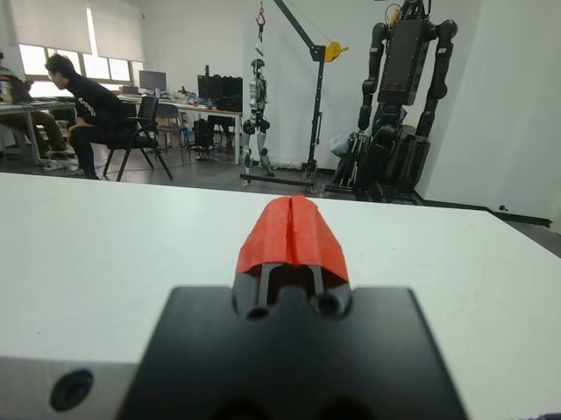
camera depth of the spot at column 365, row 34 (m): 2.86
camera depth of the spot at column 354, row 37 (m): 2.89
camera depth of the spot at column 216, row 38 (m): 3.85
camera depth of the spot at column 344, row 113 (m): 3.22
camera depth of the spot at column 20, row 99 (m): 2.56
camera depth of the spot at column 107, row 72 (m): 4.15
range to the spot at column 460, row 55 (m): 2.22
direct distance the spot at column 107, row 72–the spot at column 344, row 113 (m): 3.88
